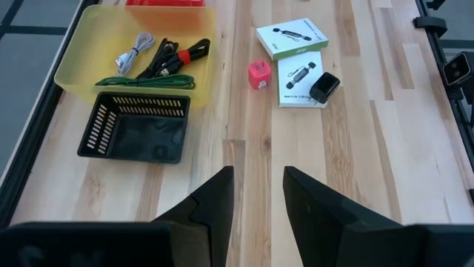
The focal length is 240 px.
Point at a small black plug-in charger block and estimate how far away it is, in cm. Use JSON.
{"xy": [324, 86], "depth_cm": 39.3}
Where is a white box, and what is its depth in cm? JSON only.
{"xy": [295, 66], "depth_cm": 44.7}
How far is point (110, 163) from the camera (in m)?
0.397
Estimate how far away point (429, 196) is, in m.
0.366
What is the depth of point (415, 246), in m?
0.037
